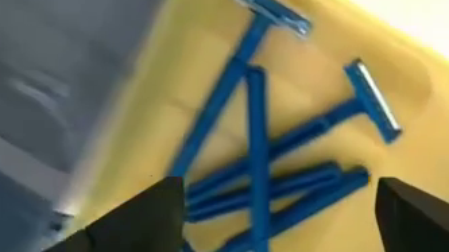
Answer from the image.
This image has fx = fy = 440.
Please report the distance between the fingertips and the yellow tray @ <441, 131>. 13.8 cm
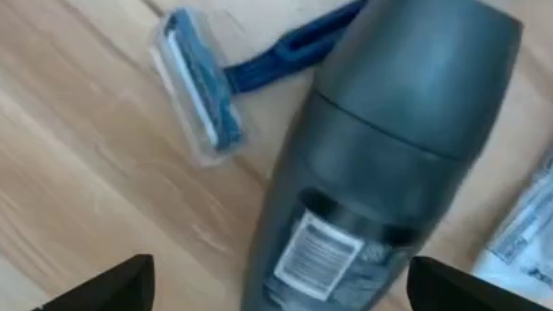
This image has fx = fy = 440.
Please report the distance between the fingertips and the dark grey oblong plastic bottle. 3.3 cm
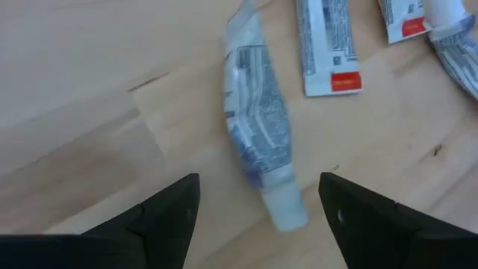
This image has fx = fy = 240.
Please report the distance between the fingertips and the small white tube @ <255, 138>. 2.0 cm
